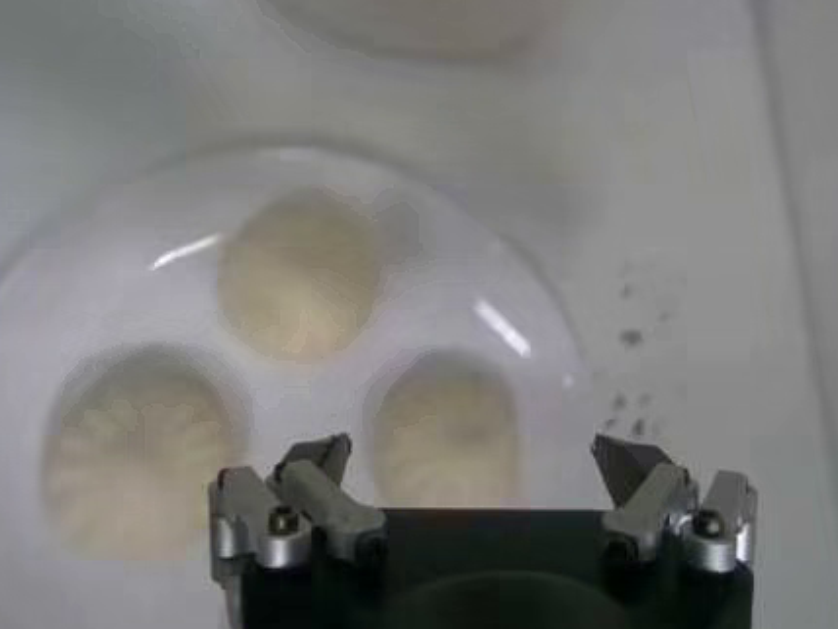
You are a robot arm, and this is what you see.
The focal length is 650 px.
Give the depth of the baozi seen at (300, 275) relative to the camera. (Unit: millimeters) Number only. 338
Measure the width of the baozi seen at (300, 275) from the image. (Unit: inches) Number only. 3.3
